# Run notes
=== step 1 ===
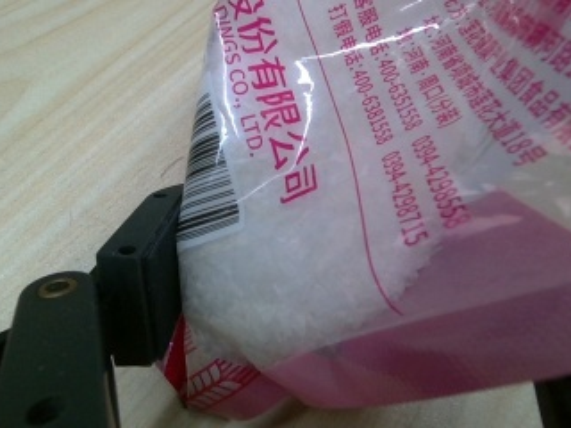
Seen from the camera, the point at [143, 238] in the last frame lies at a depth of 73 mm.
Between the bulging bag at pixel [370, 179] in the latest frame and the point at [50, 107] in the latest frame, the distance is 110 mm.
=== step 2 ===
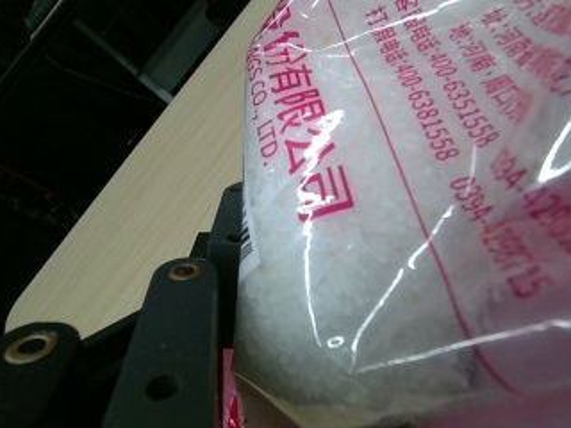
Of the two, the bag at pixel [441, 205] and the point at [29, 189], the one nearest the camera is the bag at pixel [441, 205].
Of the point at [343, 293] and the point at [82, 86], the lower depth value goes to the point at [343, 293].
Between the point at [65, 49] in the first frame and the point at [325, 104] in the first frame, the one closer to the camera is the point at [325, 104] in the first frame.
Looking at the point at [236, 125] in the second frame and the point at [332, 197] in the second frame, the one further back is the point at [236, 125] in the second frame.
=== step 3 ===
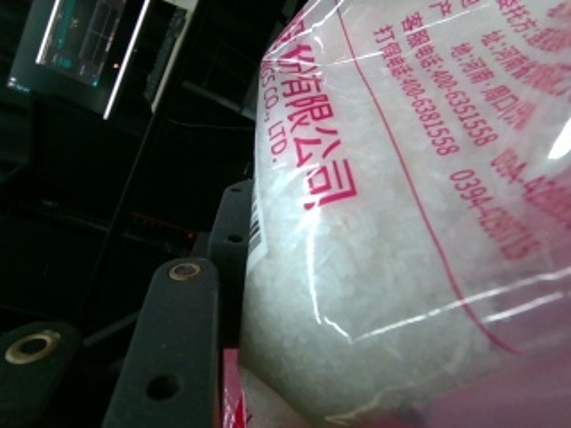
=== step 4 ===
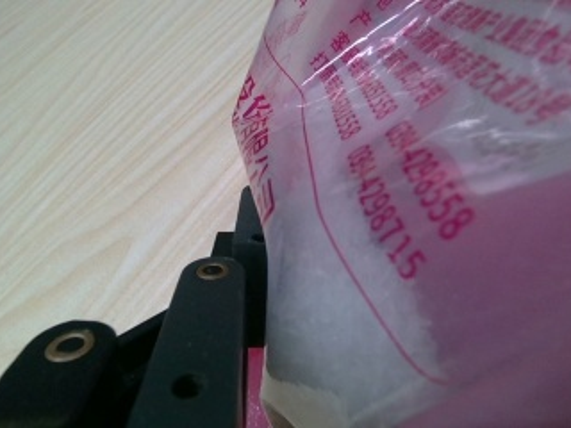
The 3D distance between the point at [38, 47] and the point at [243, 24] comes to 163 mm.
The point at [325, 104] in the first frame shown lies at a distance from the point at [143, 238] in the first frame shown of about 47 mm.
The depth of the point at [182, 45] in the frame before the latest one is 1169 mm.
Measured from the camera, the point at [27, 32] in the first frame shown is 137 mm away.
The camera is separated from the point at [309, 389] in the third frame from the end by 63 mm.
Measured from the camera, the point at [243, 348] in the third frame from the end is 75 mm away.
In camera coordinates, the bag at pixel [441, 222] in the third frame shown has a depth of 70 mm.
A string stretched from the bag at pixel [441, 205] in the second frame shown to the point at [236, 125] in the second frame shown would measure 301 mm.
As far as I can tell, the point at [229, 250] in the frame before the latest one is 85 mm from the camera.
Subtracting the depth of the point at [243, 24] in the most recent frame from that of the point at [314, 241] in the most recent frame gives -139 mm.
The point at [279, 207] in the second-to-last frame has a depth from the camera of 80 mm.
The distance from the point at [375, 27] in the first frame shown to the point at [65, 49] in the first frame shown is 111 mm.
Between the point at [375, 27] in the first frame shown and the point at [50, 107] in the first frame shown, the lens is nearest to the point at [375, 27] in the first frame shown.
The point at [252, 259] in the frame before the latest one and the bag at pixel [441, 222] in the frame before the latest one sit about 37 mm from each other.
